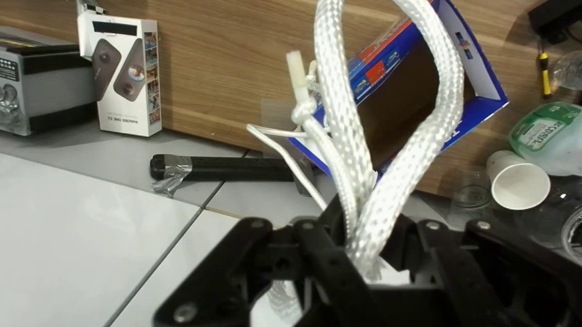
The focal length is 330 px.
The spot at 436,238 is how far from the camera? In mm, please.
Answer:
119 mm
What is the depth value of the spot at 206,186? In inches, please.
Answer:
24.2 in
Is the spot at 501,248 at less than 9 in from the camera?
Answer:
yes
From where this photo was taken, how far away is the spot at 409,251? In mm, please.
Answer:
124 mm
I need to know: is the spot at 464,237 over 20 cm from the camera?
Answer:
no
